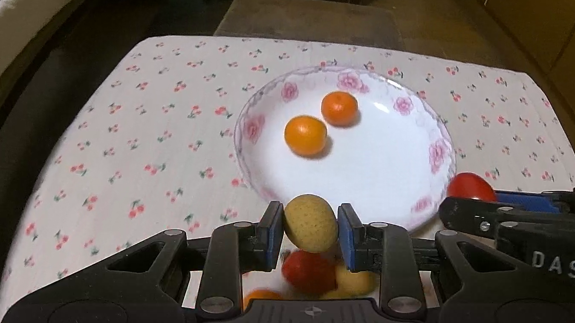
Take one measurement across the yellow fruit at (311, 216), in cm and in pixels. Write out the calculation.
Real span ≈ 2.8 cm
Opposite edges: (311, 194), (311, 252)
Span in the image = 252 − 194 = 58 px
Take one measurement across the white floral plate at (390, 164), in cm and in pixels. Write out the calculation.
Real span ≈ 18.9 cm
Opposite edges: (238, 117), (455, 167)
Span in the image = √((455 − 238)² + (167 − 117)²) = 223 px
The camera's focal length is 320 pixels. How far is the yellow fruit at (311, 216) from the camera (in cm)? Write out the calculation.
Distance from the camera = focal length × real span ÷ span in the image = 320 × 2.8 ÷ 58 = 15.4 cm
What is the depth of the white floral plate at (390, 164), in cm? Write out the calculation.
Distance from the camera = focal length × real span ÷ span in the image = 320 × 18.9 ÷ 223 = 27.1 cm
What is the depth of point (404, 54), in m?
0.396
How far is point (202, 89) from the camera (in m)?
0.335
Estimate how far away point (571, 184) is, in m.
0.285
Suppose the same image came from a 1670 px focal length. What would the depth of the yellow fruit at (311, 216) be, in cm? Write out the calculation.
Distance from the camera = focal length × real span ÷ span in the image = 1670 × 2.8 ÷ 58 = 80.6 cm
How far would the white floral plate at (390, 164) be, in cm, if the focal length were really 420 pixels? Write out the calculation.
Distance from the camera = focal length × real span ÷ span in the image = 420 × 18.9 ÷ 223 = 35.6 cm
